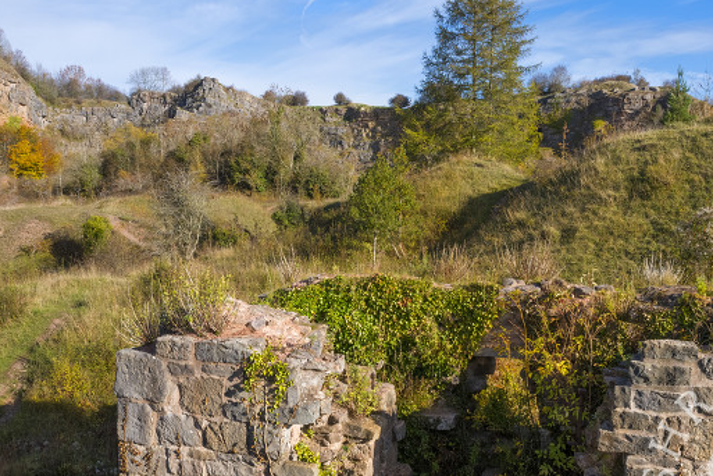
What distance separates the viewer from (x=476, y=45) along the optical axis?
24873 millimetres

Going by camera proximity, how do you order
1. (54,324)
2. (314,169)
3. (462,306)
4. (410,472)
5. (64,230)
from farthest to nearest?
(314,169)
(64,230)
(54,324)
(462,306)
(410,472)

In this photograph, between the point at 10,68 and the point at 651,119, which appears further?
the point at 10,68

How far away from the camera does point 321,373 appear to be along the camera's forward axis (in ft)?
16.1

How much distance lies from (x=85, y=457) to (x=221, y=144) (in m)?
25.2

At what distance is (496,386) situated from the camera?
654cm

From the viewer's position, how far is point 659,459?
389 cm

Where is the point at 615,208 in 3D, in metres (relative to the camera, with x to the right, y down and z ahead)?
(6.70, -0.76, 14.08)

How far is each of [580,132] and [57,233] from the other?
33826 millimetres

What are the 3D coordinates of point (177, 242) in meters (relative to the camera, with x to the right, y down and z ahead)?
(-6.44, 0.21, 20.35)

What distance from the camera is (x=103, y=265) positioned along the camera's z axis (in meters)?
20.8

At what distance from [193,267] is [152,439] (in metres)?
9.88

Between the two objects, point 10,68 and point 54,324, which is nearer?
point 54,324

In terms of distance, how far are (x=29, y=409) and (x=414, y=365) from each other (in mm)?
7592

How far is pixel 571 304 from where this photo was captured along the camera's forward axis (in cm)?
623

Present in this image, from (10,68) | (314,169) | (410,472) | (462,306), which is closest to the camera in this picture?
(410,472)

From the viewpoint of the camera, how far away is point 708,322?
195 inches

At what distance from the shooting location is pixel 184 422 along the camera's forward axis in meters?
4.71

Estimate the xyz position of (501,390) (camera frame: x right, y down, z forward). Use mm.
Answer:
(1732, 1820, 6421)

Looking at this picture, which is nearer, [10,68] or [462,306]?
[462,306]

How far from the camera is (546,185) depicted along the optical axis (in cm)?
1665

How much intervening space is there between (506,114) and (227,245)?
1314 centimetres

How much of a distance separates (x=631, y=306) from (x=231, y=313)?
4.16 metres
